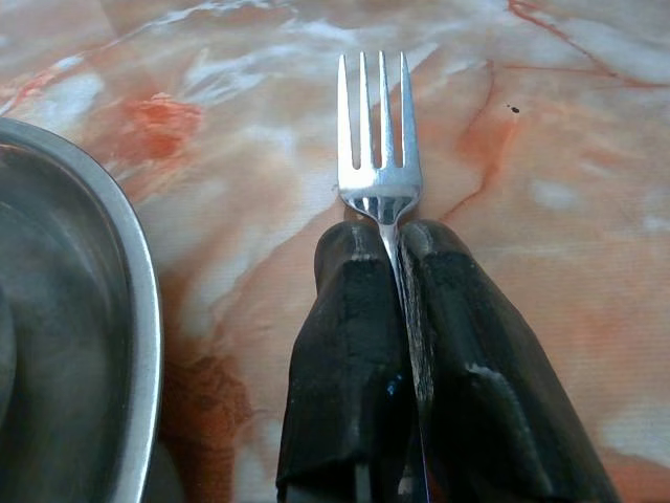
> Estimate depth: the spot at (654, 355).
3.8 in
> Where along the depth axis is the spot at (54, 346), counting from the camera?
4.3 in
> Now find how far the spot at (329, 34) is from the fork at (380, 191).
4.2 in
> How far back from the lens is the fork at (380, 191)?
5.2 in
